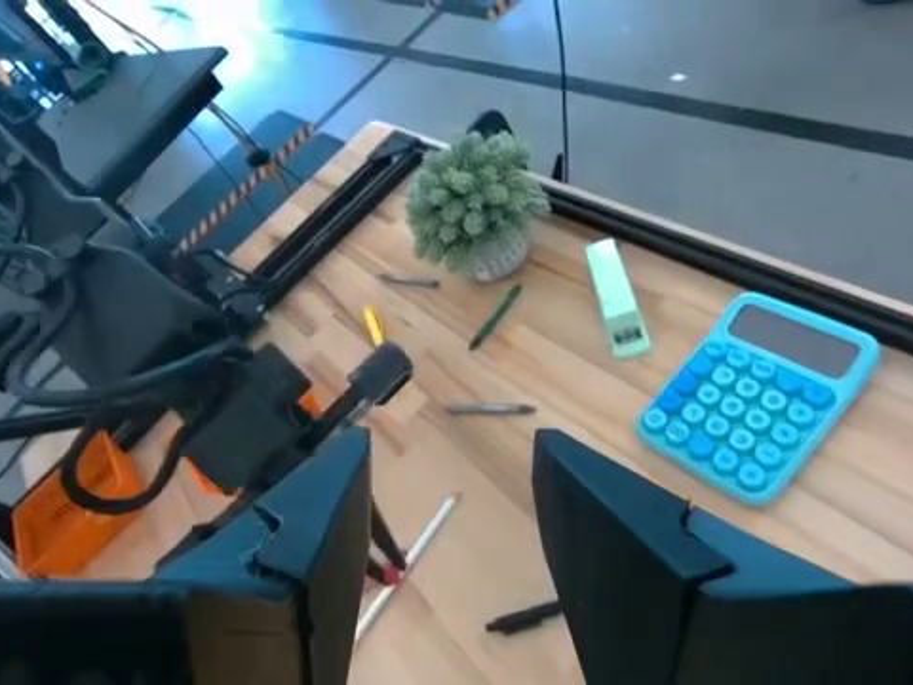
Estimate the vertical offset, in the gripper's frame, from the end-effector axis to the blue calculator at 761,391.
down by 13.8 centimeters
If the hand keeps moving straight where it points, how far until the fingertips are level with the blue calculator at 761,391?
about 32.8 centimeters
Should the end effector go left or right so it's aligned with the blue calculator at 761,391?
right
